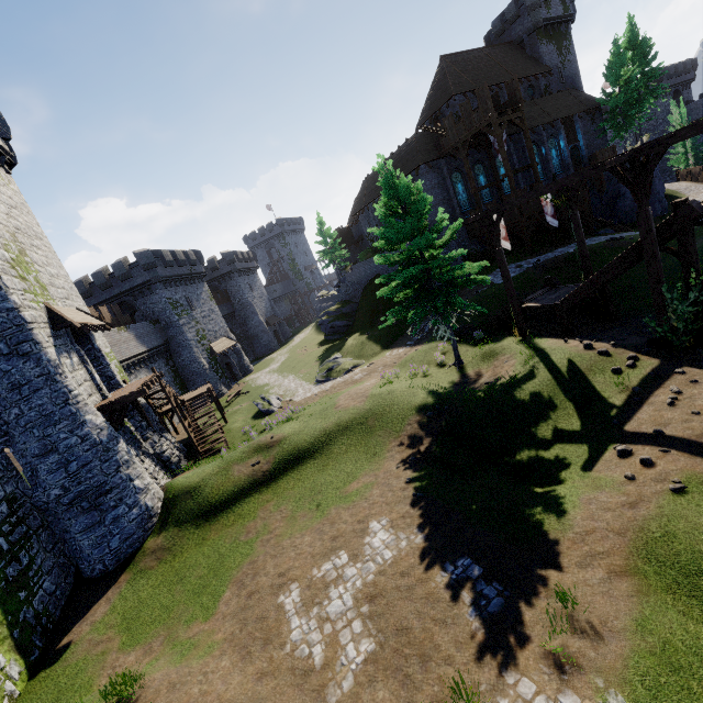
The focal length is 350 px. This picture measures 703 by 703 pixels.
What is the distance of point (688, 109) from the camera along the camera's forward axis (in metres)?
54.3

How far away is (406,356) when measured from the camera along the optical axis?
2508 cm

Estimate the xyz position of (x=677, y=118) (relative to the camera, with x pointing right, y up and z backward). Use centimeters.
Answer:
(4239, 3038, -4575)

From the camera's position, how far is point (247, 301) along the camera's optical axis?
5675cm

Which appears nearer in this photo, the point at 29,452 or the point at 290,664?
the point at 290,664

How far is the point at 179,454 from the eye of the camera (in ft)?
73.5

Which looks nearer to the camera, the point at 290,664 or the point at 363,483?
the point at 290,664

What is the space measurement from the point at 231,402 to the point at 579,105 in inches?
1986

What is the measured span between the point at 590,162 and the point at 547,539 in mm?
47405

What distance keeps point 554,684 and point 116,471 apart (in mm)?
15490

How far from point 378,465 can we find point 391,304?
2374 cm

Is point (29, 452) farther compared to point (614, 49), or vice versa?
point (614, 49)

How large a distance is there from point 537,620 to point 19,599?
14.9m

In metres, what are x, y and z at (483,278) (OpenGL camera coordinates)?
(6.58, 3.63, -17.48)

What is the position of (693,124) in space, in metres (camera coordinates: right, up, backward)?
(9.27, 6.15, -9.52)

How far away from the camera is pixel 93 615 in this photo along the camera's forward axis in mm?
11695

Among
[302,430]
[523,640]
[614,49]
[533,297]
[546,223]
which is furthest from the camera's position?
[614,49]

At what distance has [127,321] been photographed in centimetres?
3244

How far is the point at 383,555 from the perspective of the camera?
9.57 metres

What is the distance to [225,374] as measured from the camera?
42406 mm

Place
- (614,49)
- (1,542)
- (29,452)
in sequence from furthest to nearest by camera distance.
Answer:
(614,49), (29,452), (1,542)

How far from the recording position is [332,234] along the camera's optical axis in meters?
48.7

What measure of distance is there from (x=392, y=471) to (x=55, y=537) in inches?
539
